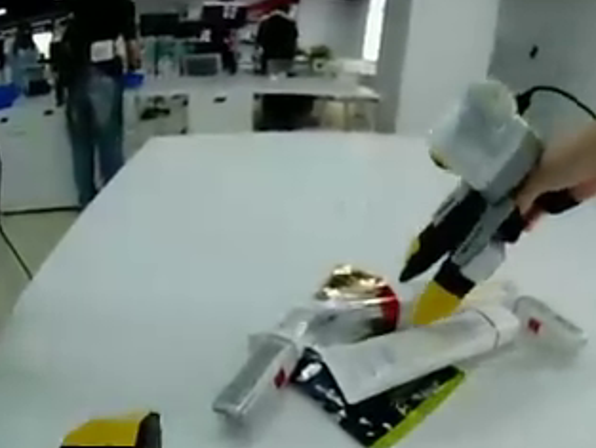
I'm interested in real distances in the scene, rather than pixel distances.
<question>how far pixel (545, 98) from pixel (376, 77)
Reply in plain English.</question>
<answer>Straight line: 1.38 m.</answer>
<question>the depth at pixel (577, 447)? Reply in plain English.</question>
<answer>About 0.22 m from the camera.</answer>
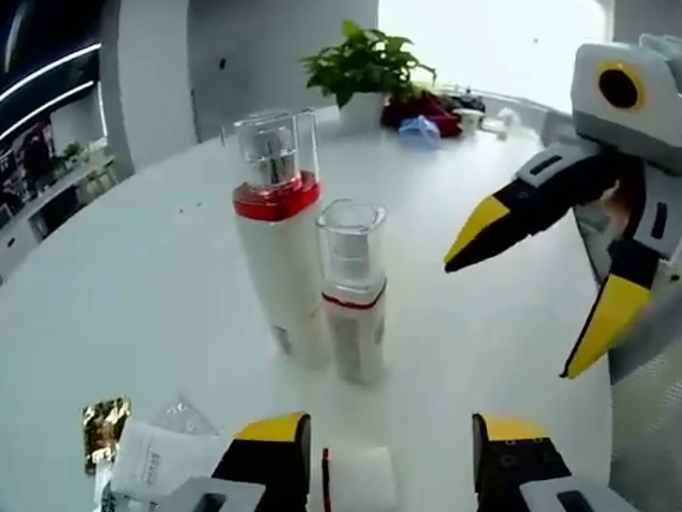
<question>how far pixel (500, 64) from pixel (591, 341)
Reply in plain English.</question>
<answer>Straight line: 2.23 m.</answer>
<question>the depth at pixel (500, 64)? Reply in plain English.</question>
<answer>About 1.51 m from the camera.</answer>
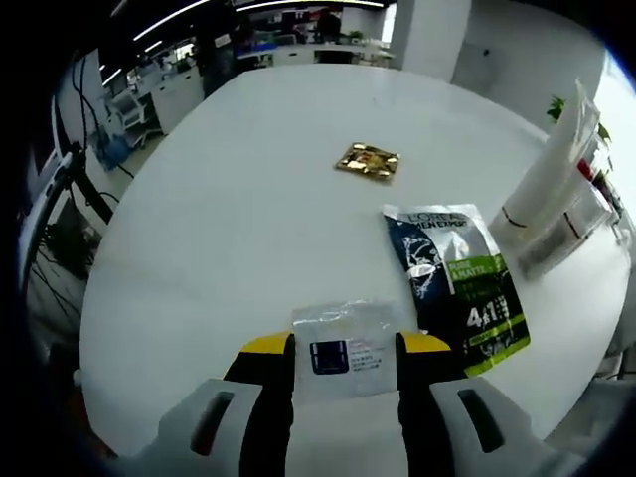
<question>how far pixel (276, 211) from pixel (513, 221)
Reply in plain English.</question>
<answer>Straight line: 0.22 m.</answer>
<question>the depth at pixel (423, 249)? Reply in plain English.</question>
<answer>About 0.16 m from the camera.</answer>
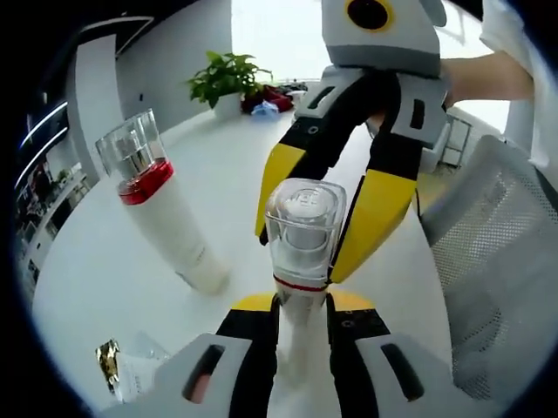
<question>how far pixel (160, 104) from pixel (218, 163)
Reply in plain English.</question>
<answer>Straight line: 2.65 m.</answer>
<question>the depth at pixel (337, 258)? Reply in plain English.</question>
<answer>About 0.07 m from the camera.</answer>
